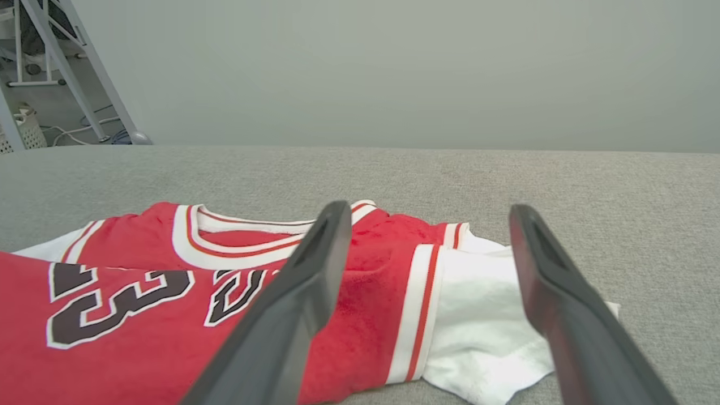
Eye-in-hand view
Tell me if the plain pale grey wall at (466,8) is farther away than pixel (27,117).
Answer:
no
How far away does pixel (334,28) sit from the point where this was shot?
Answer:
58.7 cm
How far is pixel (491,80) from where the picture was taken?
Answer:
55.9 cm
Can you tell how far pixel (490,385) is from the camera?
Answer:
19.3 cm
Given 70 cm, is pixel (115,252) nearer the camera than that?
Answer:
yes
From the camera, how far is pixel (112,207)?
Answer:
39.7 cm
